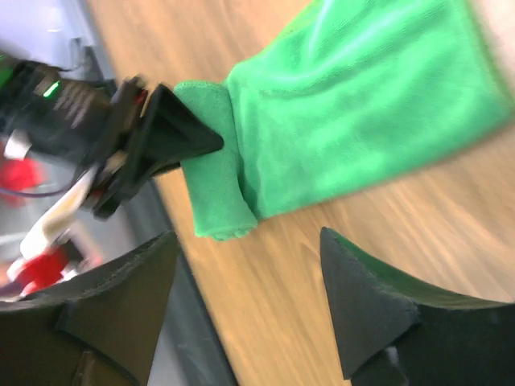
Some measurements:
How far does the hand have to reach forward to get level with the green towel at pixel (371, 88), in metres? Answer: The forward offset of the green towel from the gripper's fingertips along the gripper's axis is 0.113 metres.
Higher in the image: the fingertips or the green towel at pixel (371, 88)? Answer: The green towel at pixel (371, 88) is higher in the image.
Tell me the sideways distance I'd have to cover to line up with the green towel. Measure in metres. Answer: The arm's lateral step to align the jaws with the green towel is 0.082 metres to the right.
